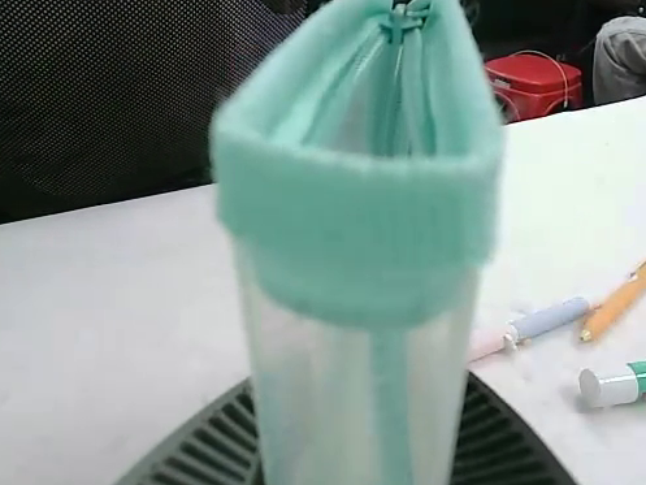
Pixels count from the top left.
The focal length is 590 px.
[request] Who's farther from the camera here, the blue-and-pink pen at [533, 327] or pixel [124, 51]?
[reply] pixel [124, 51]
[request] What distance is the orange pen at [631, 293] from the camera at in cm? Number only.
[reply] 37.0
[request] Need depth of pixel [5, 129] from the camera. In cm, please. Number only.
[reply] 56.7
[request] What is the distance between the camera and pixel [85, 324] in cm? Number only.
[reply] 35.8
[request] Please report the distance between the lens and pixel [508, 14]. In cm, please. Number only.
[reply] 207.6
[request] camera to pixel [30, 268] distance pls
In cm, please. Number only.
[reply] 40.6
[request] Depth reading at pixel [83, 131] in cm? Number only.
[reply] 59.6
